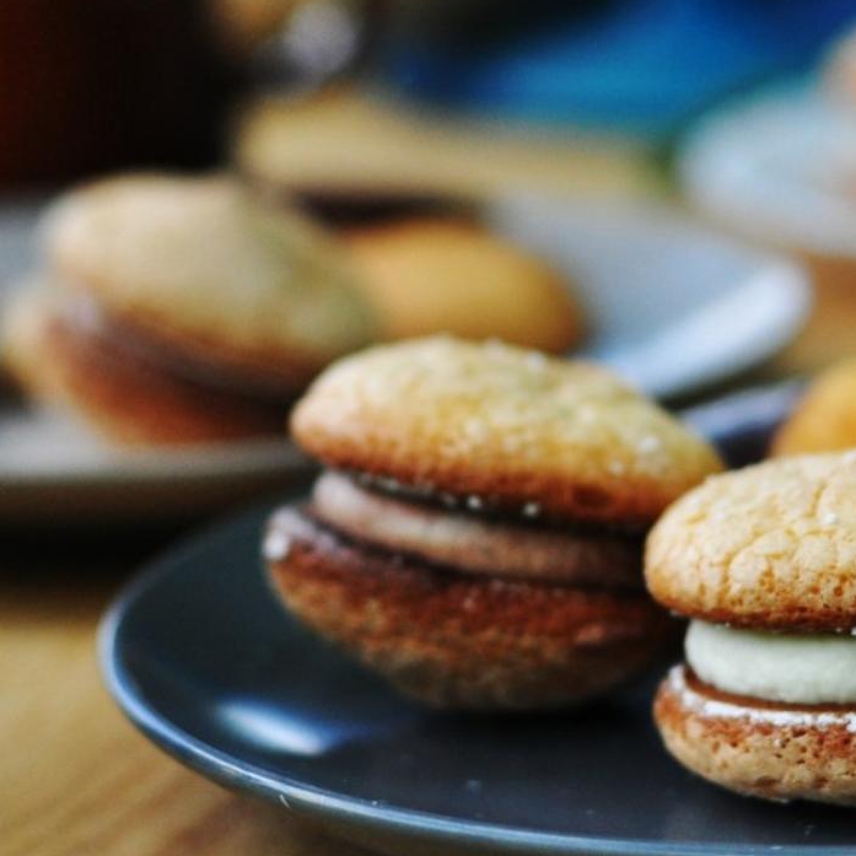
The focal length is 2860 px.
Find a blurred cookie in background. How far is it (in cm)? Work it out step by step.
Location: (179, 310)
Opposite edges: (3, 319), (366, 301)
Span in the image = √((366 - 3)² + (319 - 301)²) = 363 px
True span ≈ 5.4 cm
Depth = focal length · true span / span in the image = 2860 · 5.4 / 363 = 42.5 cm
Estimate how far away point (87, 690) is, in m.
0.373
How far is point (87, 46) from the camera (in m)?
0.564
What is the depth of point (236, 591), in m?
0.362
